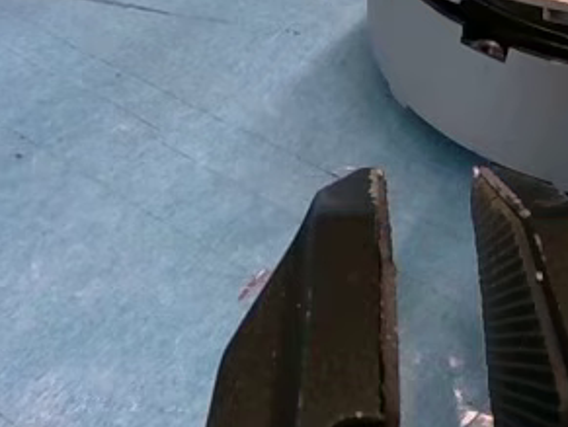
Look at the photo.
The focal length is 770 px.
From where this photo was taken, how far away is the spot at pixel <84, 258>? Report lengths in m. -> approx. 0.133 metres
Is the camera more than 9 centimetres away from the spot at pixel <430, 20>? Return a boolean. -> true
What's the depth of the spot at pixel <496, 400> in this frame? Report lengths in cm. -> approx. 8.8 centimetres
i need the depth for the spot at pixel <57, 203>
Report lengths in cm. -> approx. 14.0 centimetres
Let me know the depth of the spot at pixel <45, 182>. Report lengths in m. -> approx. 0.144 metres
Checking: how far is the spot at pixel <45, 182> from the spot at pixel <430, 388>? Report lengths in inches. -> approx. 3.1 inches
